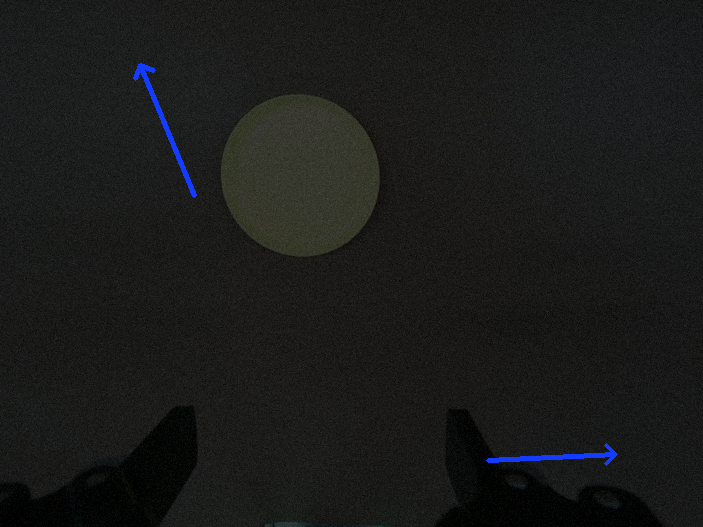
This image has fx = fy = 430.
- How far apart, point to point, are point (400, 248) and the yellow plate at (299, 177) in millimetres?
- ~148 millimetres
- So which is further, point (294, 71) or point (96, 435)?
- point (96, 435)
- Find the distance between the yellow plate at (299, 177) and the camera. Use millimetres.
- ~502 millimetres
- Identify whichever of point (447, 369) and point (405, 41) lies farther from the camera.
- point (447, 369)
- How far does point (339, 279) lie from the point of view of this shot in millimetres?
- ~534 millimetres
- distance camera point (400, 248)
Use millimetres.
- ~521 millimetres
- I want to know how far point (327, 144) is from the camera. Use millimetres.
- ~490 millimetres
